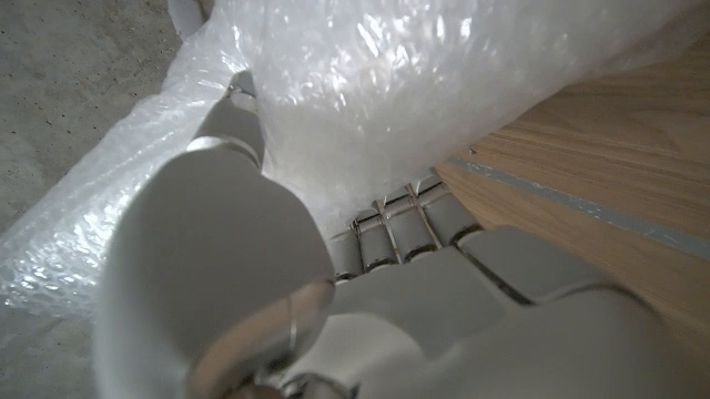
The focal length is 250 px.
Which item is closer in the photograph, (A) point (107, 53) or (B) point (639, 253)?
(B) point (639, 253)

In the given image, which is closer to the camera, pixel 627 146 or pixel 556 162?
pixel 627 146

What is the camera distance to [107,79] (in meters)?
0.542

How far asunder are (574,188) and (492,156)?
0.089 m

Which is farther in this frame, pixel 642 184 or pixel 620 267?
pixel 620 267

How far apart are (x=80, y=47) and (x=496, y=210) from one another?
0.845 meters

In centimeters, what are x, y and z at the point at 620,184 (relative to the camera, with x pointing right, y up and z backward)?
(24.5, 1.8, -22.3)

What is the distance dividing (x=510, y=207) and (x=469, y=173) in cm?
7.0

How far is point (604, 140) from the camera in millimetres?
213

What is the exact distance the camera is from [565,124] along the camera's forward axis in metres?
0.228

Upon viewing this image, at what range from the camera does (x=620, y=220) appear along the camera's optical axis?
9.54 inches

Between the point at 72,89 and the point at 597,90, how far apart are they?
2.806ft

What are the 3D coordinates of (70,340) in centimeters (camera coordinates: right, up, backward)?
(-81.5, -36.3, -72.3)

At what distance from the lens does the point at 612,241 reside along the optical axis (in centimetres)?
26.1

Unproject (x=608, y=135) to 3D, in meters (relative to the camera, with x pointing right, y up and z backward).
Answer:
(0.219, 0.054, -0.208)

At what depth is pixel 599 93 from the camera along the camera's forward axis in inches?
7.71

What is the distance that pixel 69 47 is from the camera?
502mm

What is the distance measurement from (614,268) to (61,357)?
1275 mm

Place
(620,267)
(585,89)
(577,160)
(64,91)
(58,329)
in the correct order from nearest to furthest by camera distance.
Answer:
(585,89)
(577,160)
(620,267)
(64,91)
(58,329)

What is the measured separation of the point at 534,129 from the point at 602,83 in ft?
0.209

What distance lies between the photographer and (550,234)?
318 millimetres

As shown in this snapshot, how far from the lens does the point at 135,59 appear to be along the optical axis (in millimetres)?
555

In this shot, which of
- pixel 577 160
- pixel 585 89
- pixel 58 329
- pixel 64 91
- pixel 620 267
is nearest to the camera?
pixel 585 89
